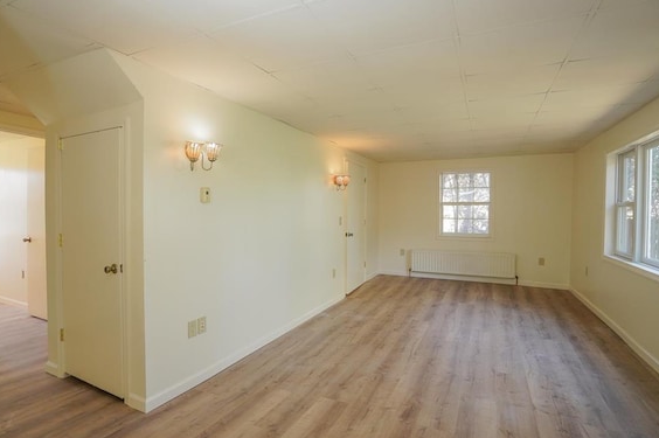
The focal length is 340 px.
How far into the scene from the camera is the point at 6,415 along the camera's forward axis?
2.29 metres

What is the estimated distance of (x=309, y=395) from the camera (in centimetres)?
257

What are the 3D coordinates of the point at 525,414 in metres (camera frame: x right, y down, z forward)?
(1.32, 1.32, 2.33)

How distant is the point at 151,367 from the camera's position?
2.37 metres

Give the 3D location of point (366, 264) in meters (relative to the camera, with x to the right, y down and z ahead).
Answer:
(0.69, 0.85, 6.40)

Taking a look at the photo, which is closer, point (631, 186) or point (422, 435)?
point (422, 435)

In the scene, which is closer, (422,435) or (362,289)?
(422,435)

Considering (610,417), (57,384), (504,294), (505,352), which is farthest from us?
(504,294)

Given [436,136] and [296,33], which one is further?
[436,136]

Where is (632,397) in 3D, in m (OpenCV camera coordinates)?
(2.21, 1.30, 2.51)

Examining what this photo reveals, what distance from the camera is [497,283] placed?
20.5ft

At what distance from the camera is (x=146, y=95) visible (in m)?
2.29

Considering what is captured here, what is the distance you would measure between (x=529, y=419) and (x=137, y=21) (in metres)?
3.34

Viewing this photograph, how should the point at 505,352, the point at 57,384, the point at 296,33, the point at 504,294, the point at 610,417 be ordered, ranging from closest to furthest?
the point at 296,33, the point at 610,417, the point at 57,384, the point at 505,352, the point at 504,294

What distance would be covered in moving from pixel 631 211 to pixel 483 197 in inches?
106

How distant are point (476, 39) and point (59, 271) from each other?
11.4 ft

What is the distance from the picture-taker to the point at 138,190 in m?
2.31

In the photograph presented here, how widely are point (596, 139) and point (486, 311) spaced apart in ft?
8.99

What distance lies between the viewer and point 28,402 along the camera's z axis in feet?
8.00

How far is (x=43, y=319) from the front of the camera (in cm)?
417

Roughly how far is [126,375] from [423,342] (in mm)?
2679

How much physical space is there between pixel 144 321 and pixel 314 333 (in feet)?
6.35

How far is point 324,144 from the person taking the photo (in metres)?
4.70
